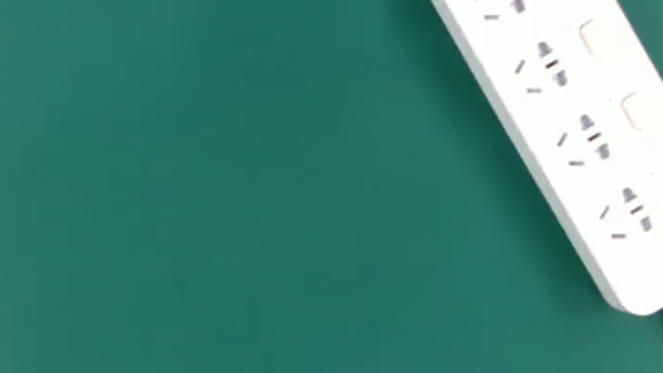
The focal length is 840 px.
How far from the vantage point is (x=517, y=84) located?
427 millimetres

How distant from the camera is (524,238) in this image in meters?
0.452

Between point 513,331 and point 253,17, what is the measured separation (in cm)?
21.8

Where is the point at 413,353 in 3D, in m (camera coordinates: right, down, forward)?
(0.044, 0.090, 0.449)

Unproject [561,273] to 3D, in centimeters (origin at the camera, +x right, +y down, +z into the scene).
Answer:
(12.4, 4.7, 45.2)

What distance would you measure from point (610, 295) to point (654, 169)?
0.068 m

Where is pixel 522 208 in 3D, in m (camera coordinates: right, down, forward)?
(0.102, 0.012, 0.452)

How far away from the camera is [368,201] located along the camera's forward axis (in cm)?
44.9

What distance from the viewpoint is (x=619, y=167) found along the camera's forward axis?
428mm

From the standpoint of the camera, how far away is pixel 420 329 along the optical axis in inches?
17.68

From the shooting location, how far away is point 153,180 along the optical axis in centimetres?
44.4

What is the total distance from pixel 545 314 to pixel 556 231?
0.045 meters

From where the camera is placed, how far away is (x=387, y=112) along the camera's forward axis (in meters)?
0.449

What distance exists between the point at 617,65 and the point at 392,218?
13.7 centimetres

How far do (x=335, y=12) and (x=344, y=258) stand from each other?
5.18 inches

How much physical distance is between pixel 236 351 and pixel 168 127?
0.125 m

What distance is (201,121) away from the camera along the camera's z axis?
0.446 metres

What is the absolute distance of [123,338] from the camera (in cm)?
44.3
